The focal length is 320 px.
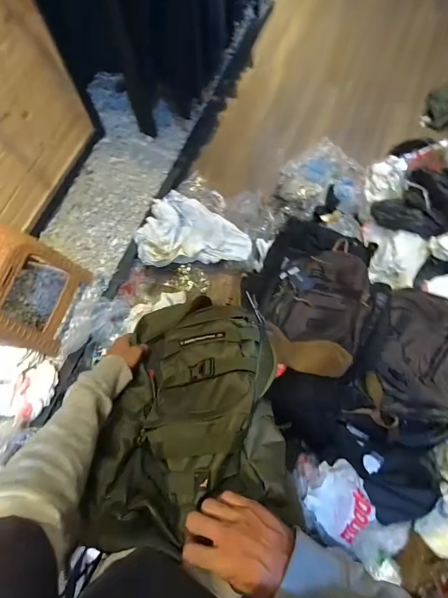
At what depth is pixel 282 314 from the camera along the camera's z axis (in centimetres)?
123.6

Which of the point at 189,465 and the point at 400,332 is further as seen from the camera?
the point at 400,332

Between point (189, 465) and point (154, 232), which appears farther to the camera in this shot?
point (154, 232)

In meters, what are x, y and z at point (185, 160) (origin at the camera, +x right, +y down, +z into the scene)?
(-0.197, -0.698, 1.638)

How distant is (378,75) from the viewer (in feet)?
6.549

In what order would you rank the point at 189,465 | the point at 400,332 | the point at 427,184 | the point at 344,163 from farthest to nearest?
the point at 344,163, the point at 427,184, the point at 400,332, the point at 189,465

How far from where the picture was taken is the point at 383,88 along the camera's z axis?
6.444ft

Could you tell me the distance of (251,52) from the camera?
195.4 cm

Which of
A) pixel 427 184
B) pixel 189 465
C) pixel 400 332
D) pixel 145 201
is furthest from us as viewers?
pixel 145 201

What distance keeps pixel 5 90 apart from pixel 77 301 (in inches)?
30.55

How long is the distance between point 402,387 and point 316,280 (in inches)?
18.45

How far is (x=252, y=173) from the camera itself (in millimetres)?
1795

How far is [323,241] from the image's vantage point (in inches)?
52.14

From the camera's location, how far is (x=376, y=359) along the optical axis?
1107 mm

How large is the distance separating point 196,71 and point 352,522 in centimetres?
175.6

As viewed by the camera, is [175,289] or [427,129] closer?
[175,289]

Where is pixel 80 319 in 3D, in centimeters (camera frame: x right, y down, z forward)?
(-61.0, 8.7, 137.3)

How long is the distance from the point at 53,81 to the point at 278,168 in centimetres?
110.1

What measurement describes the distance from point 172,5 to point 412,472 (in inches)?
70.09

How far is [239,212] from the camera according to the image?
154.4cm

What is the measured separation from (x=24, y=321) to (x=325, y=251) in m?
1.248

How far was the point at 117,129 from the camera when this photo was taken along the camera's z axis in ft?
5.340

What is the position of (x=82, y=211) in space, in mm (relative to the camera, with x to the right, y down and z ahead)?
(-670, -413, 1536)
